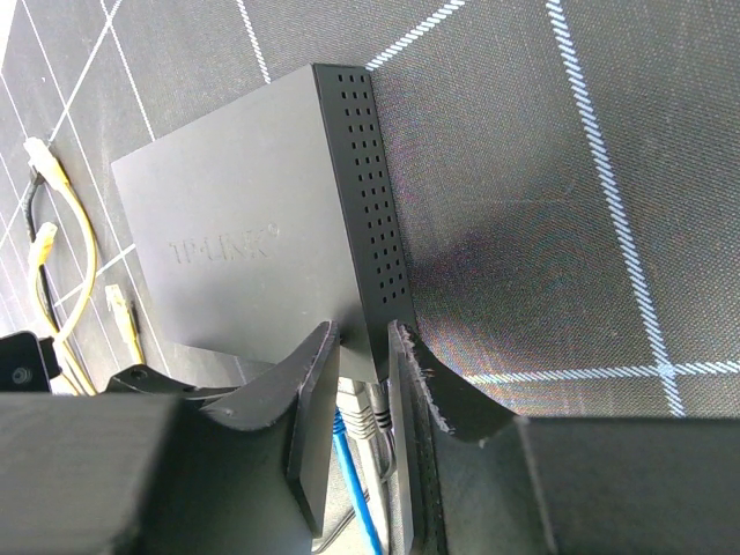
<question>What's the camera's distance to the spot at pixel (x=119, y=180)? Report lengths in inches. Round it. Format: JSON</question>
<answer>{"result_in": 9}</answer>
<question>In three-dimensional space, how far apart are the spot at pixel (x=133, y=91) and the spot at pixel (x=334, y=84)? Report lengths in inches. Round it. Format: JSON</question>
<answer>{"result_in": 7}</answer>
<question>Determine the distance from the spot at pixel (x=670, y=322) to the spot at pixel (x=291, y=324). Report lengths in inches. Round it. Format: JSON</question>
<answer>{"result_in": 5}</answer>
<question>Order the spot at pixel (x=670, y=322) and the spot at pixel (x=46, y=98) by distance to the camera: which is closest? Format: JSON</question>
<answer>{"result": "spot at pixel (x=670, y=322)"}</answer>
